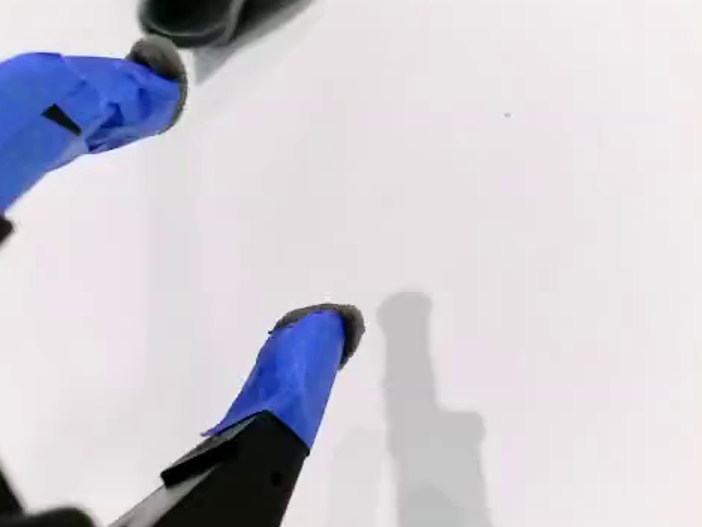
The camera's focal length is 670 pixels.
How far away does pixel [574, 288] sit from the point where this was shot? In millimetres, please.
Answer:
The range from the camera to pixel [574, 288] is 143 millimetres.
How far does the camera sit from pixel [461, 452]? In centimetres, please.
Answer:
Relative to the camera, pixel [461, 452] sits at a depth of 16 centimetres.
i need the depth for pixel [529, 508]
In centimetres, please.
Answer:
Seen from the camera, pixel [529, 508] lies at a depth of 14 centimetres.
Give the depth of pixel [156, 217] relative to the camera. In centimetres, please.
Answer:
Pixel [156, 217] has a depth from the camera of 27 centimetres.
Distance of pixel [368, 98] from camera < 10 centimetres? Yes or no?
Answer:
No.
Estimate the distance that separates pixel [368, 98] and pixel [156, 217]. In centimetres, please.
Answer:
The Euclidean distance from pixel [368, 98] to pixel [156, 217] measures 11 centimetres.
